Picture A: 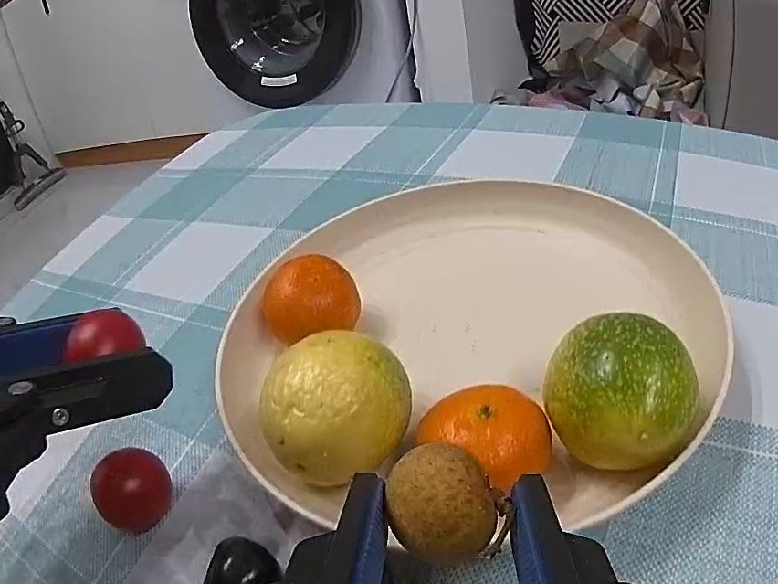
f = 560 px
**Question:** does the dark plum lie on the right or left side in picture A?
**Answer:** left

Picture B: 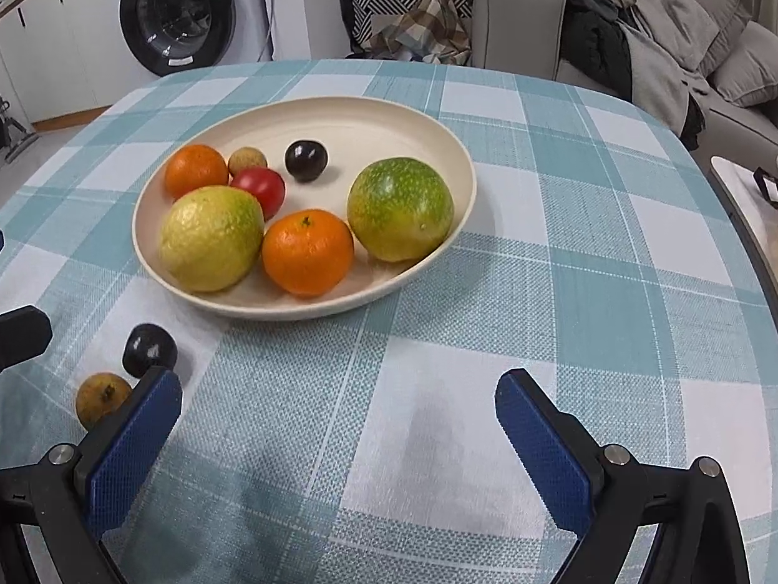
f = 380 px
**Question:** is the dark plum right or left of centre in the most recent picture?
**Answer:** left

